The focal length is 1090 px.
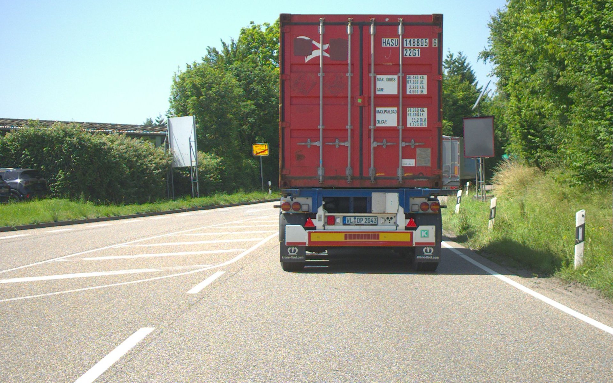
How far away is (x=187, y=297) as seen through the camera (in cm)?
1336

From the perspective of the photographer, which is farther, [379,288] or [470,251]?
[470,251]

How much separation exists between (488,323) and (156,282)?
5629 millimetres

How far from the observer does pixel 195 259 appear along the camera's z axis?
19.3 metres

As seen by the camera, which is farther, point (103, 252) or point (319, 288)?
point (103, 252)

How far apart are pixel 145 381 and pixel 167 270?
358 inches

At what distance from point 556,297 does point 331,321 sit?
3782 mm

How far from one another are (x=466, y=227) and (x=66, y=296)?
17.5 meters

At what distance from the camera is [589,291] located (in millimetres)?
14618

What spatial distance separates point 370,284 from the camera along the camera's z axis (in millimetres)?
15281

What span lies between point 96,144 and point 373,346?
3370 centimetres

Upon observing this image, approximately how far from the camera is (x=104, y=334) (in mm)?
10321

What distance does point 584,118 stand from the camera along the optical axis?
94.8ft

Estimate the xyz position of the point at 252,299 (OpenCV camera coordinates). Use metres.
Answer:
(-0.62, 1.33, 13.13)

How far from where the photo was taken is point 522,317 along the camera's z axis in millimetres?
11855

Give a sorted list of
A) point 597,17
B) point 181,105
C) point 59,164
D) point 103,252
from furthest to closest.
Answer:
point 181,105
point 59,164
point 597,17
point 103,252

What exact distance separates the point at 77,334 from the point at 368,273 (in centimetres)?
696

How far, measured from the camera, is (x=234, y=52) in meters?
72.8

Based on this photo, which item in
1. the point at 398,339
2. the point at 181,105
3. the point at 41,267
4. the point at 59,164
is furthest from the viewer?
the point at 181,105

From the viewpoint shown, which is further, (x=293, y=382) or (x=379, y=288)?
(x=379, y=288)

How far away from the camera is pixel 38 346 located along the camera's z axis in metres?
9.63

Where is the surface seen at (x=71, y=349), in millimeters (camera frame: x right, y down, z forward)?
(-2013, 1386, 9454)

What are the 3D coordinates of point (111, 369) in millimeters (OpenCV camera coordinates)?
(-1505, 1406, 8533)
